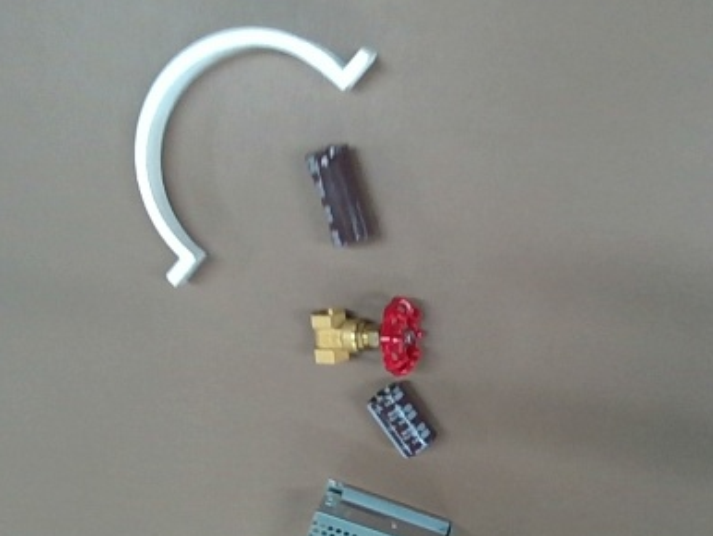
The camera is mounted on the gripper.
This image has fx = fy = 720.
1. What's the range from the camera to the spot at <150, 291>, in centimetres? No need to be exact. Tell me briefly.
Roughly 52 cm from the viewpoint.
2. In this picture, how far from the camera is the spot at <237, 451>, in centimetres? No need to be exact. Tell me briefly.
53 cm or so.
3. Distance of the spot at <468, 440> from the lens, in centimetres? No need to be exact. Tell me briefly.
Close to 50 cm.
4. How far away does the spot at <370, 13> sit from the point where this was shot, in centimetres? No need to be exact. Answer in a sentence.
I'd estimate 47 cm.
